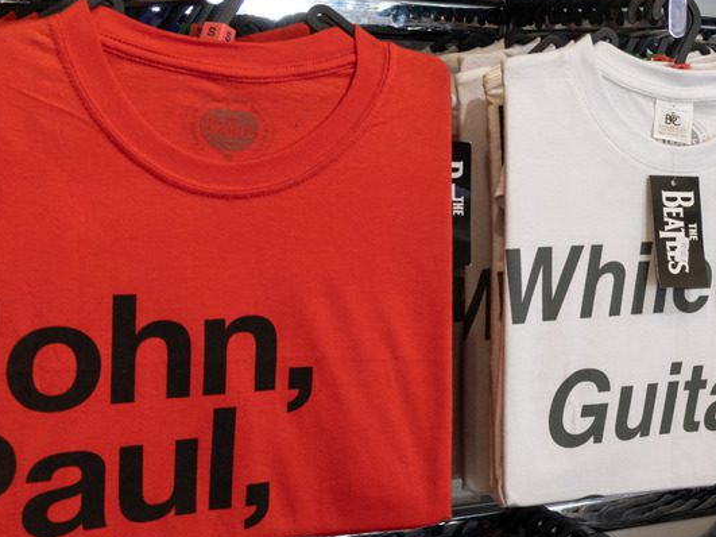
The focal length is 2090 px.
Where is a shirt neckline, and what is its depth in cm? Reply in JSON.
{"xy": [228, 64], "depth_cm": 134.2}
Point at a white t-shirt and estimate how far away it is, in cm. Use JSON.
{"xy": [610, 306], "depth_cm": 149.1}
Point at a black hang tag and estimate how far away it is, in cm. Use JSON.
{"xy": [461, 204], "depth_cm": 147.2}
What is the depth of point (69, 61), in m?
1.285
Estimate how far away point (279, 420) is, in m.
1.342
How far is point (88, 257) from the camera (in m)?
1.283
